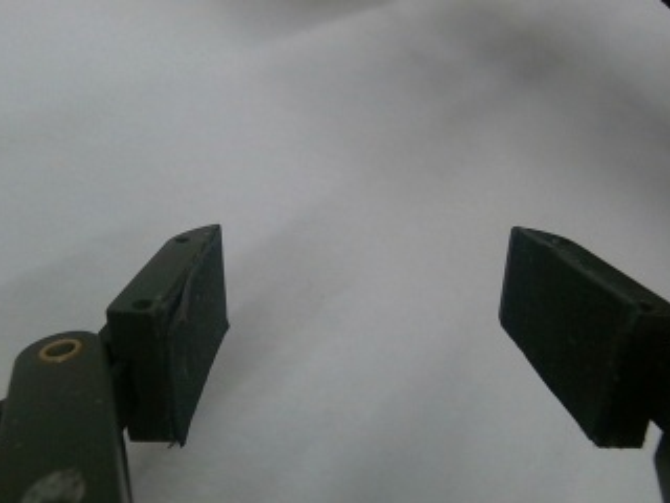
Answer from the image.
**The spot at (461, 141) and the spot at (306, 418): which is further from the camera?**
the spot at (461, 141)

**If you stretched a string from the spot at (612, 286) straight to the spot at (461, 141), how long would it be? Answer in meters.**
0.161 m

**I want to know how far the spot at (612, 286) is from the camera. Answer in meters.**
0.076 m

